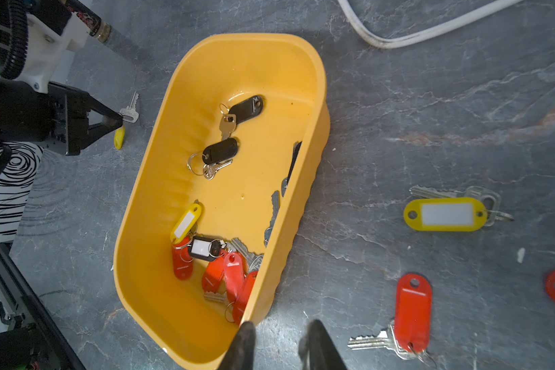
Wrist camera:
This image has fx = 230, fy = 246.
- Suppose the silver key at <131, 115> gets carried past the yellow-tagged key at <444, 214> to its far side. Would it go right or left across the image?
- Right
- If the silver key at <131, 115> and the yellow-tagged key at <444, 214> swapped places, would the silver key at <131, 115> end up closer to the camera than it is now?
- Yes
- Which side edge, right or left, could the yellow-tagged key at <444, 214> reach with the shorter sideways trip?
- Right
